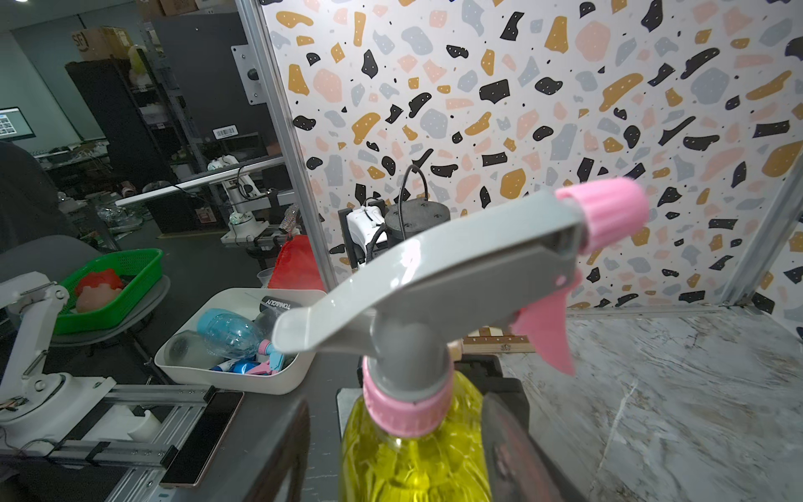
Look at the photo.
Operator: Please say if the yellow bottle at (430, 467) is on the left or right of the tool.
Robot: Right
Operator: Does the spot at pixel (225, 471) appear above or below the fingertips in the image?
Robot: Below
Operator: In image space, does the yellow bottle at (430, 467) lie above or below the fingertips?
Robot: Below
